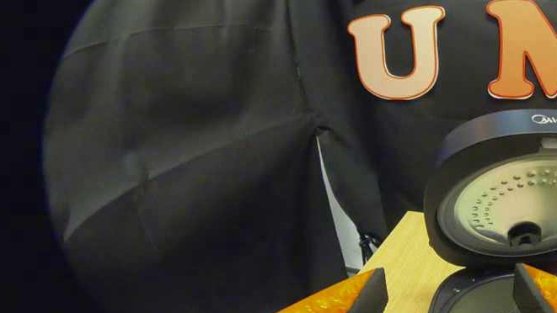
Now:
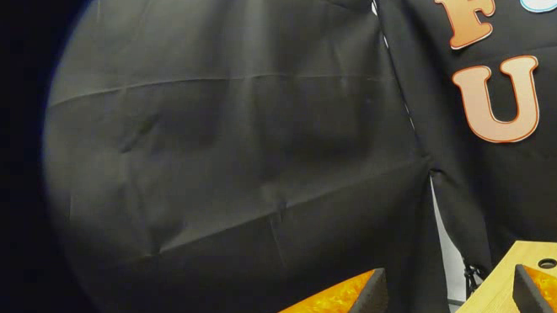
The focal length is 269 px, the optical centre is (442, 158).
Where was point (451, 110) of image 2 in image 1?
[344, 62]
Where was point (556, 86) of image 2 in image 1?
[462, 41]
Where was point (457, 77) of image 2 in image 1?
[352, 26]
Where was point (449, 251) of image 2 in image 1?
[341, 217]
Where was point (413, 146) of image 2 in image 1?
[298, 103]
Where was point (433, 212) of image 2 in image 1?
[320, 175]
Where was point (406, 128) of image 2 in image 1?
[292, 82]
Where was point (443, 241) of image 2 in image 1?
[334, 208]
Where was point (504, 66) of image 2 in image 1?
[406, 15]
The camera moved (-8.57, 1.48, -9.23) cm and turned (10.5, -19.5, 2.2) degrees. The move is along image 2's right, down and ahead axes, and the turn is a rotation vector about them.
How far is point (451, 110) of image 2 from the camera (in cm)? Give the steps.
Match in image 1: (344, 62)
Lens distortion: too large to triangulate
Depth by eye: about 107.7 cm
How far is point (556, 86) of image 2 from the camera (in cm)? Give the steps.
Match in image 1: (462, 41)
Lens distortion: too large to triangulate
Depth by eye: about 76.0 cm
